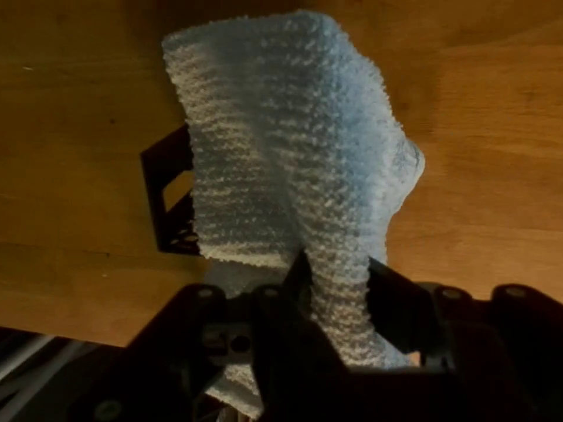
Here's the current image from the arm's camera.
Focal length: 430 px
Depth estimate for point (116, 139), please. about 44.0 centimetres
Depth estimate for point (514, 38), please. about 33.3 centimetres
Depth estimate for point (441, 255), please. about 42.4 centimetres
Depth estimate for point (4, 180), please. about 50.0 centimetres
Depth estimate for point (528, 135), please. about 36.2 centimetres
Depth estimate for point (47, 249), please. about 53.7 centimetres
